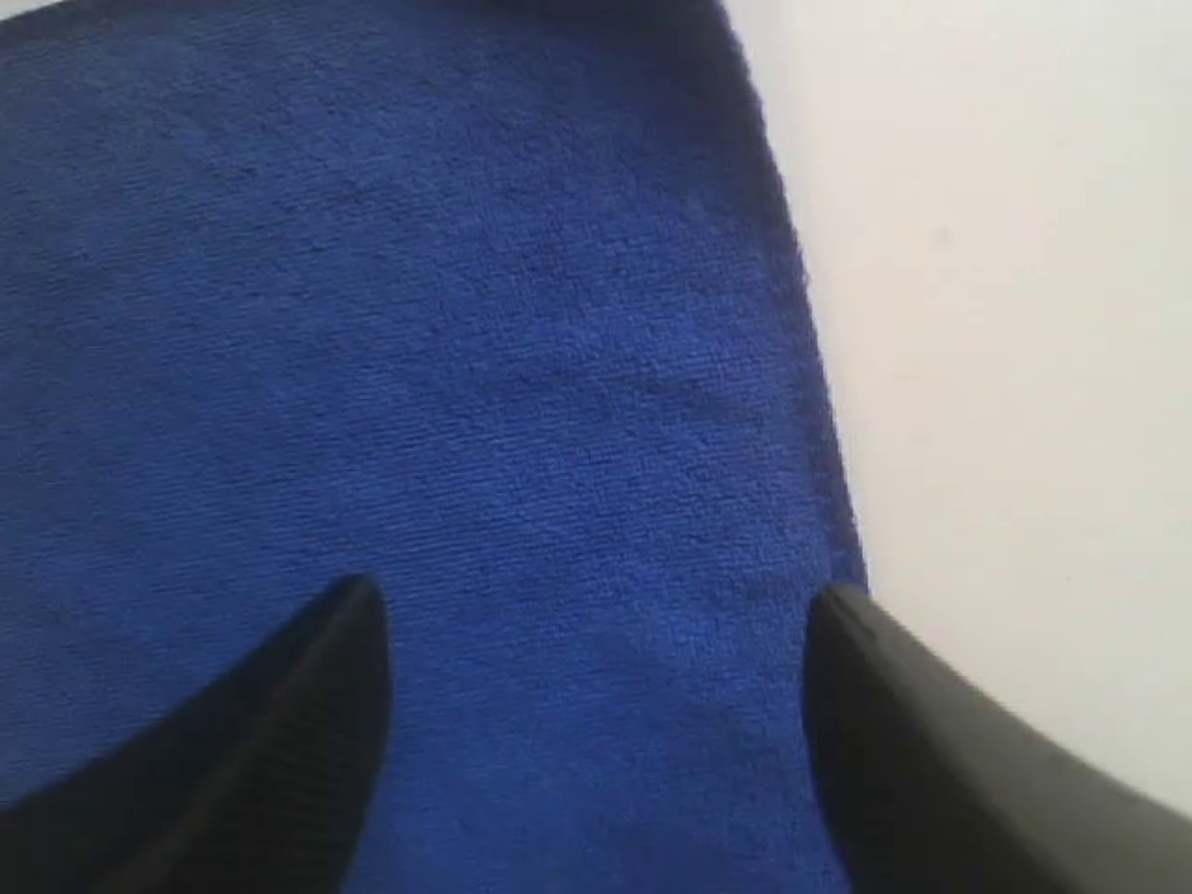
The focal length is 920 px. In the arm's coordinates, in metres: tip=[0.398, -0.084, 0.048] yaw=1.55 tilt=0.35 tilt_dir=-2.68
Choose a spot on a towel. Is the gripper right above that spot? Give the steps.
Towel: at (412, 336)
Where the gripper would land: (625, 581)
Error right in the image ≈ -0.040 m
Error up in the image ≈ 0.042 m
Image right, in the arm's axes = (cos(yaw), sin(yaw)) = (cos(1.55), sin(1.55)) = (0.021, 1.000)
Image up, in the arm's axes = (-sin(yaw), cos(yaw)) = (-1.000, 0.021)
Move = error right × image right + error up × image up = -0.040 × (0.021, 1.000) + 0.042 × (-1.000, 0.021) = (-0.043, -0.039) m
Goal = tip + move = (0.398, -0.084) + (-0.043, -0.039) = (0.355, -0.123) m
Distance to move = √((-0.043)² + (-0.039)²) = 0.058 m
Lined up (within 0.02 m)? 0.058 ≥ 0.02, so no
